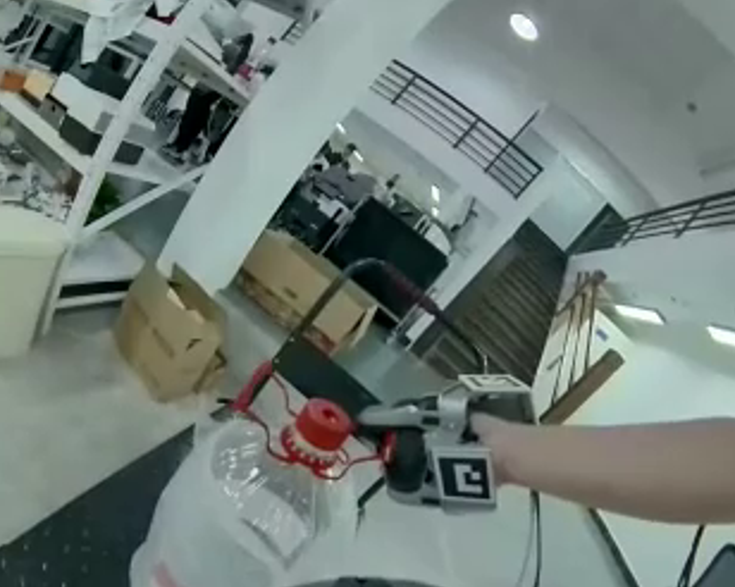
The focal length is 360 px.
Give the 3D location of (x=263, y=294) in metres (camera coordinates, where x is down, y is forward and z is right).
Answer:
(-0.006, 1.697, -0.486)

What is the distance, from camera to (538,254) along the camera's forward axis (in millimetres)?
6083

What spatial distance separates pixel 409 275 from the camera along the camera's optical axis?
276.4 centimetres

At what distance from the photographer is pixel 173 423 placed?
108.1 cm

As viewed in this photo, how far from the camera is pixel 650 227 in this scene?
4.791m

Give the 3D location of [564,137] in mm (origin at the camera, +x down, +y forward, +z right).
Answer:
(-3458, 7241, 4030)

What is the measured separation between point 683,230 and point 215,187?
15.875 feet

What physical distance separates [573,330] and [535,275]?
1.511 meters

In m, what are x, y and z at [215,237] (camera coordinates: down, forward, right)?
(-0.234, 1.380, -0.577)

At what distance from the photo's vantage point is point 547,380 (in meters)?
3.820

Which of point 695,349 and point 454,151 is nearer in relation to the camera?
point 695,349

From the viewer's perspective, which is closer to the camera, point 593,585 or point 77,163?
point 77,163

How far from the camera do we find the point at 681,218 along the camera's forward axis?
4.025 meters

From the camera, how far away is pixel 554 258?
638.8 centimetres

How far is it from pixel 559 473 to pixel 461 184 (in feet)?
23.527

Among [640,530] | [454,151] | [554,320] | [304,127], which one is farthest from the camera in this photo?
[454,151]

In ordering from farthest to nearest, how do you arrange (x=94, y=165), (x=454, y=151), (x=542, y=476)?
(x=454, y=151)
(x=94, y=165)
(x=542, y=476)

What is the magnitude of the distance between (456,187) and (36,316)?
6.980 meters

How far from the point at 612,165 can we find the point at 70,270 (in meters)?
8.392

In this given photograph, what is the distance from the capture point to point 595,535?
2.453 m

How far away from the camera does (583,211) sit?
25.492 ft

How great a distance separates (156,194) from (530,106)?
7610mm
